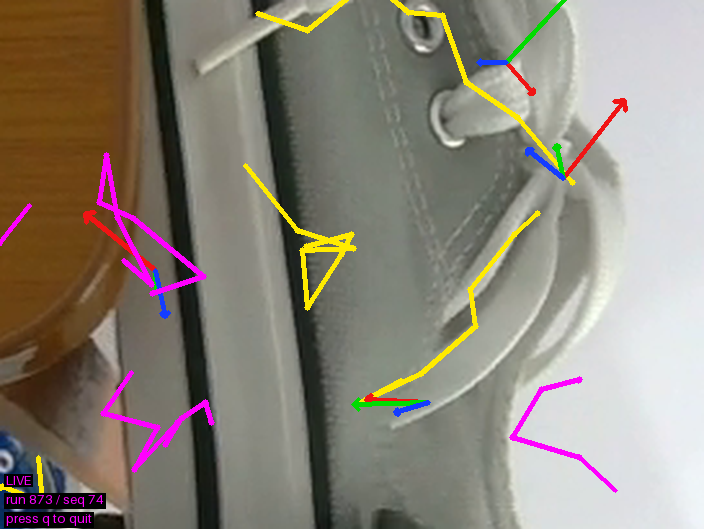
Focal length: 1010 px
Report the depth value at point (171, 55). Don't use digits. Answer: Thirteen centimetres.
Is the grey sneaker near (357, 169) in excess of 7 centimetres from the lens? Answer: Yes.
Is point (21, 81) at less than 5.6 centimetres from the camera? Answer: No.
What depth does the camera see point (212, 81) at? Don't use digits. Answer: Thirteen centimetres.
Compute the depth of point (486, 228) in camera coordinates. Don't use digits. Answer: Sixteen centimetres.
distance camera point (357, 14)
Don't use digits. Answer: Fourteen centimetres.
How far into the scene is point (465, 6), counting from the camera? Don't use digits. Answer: Sixteen centimetres.
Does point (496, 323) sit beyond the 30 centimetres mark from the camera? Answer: No.
